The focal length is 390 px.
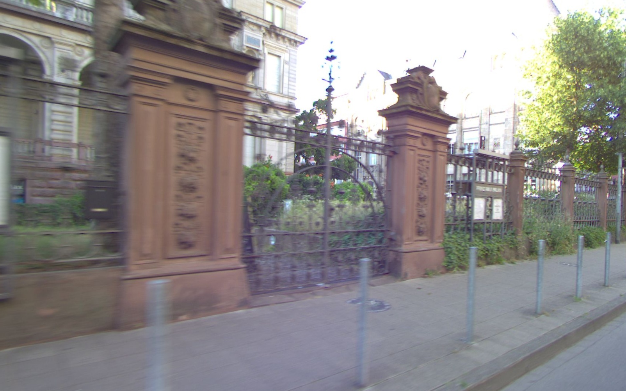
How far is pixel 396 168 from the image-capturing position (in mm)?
6644

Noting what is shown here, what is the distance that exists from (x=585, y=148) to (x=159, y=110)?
1946cm

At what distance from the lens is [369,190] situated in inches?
245

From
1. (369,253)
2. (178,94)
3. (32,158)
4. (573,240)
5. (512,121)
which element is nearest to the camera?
(32,158)

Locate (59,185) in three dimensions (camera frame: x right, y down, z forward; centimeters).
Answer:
(-230, -9, 365)

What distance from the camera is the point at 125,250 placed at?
4037 mm

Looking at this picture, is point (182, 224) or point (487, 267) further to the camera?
point (487, 267)

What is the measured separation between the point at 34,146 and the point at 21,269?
1.06 meters

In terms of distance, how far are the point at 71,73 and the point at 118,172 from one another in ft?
3.40

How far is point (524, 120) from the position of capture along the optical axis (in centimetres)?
1600

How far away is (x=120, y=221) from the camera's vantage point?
4.11 metres

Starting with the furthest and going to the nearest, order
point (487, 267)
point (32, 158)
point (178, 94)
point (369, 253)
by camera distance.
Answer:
1. point (487, 267)
2. point (369, 253)
3. point (178, 94)
4. point (32, 158)

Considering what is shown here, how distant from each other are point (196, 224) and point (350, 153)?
264 cm

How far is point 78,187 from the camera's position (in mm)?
3720

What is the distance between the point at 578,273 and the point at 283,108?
21.1 ft

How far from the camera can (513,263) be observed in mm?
8104

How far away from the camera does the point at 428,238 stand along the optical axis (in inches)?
275

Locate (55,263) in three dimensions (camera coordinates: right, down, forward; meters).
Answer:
(-2.54, 0.65, 3.94)

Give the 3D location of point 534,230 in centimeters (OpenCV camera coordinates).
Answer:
(560, 86, 952)

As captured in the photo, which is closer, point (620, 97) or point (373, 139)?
point (373, 139)

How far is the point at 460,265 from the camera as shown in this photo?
7.27 metres

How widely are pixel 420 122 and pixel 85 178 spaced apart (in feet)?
16.6

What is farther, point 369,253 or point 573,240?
point 573,240
